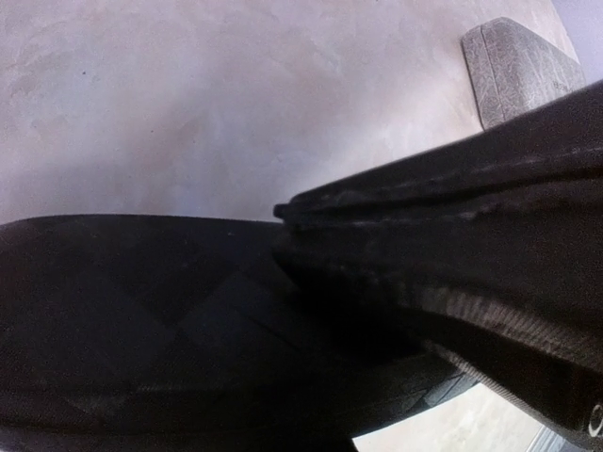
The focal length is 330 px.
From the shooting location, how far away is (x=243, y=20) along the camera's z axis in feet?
0.350

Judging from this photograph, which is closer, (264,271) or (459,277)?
(459,277)

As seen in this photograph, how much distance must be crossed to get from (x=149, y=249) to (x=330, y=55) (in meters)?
0.102

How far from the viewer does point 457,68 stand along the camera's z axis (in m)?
0.157

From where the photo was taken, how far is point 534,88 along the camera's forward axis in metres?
0.136

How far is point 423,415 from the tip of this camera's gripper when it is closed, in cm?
9.2

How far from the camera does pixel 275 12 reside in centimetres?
11.2

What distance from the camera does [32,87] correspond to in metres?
0.076

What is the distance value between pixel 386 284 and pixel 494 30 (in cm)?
17.4

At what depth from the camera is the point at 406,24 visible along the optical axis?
0.464 ft

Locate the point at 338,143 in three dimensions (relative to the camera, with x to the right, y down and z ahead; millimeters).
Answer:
(14, -31, 123)

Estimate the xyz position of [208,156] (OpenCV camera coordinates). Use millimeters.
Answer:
(-30, -22, 103)

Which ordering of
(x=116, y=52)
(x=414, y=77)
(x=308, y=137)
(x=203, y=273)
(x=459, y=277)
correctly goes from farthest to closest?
1. (x=414, y=77)
2. (x=308, y=137)
3. (x=116, y=52)
4. (x=203, y=273)
5. (x=459, y=277)

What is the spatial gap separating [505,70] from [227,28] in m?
0.138

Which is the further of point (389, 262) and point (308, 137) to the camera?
point (308, 137)

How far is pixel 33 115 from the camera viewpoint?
0.253ft

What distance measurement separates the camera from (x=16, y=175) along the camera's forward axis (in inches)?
2.97

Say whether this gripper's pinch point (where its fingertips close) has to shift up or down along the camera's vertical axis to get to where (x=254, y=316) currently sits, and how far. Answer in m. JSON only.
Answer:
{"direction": "up", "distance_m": 0.036}

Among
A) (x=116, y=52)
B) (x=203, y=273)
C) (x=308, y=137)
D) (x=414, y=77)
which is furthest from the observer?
(x=414, y=77)

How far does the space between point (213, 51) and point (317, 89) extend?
4.2 cm

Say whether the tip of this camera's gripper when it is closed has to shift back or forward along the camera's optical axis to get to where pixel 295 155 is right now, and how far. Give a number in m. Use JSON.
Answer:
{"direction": "forward", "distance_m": 0.021}

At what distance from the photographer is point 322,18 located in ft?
0.397

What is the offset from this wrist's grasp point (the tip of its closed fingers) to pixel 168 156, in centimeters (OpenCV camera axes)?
(-4.3, -7.3, 0.3)

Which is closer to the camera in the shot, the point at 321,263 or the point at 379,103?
the point at 321,263

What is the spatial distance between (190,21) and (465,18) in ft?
0.556

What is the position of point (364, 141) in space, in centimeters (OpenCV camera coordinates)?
(2.4, -3.4, 12.8)

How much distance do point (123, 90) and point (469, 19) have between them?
0.204m
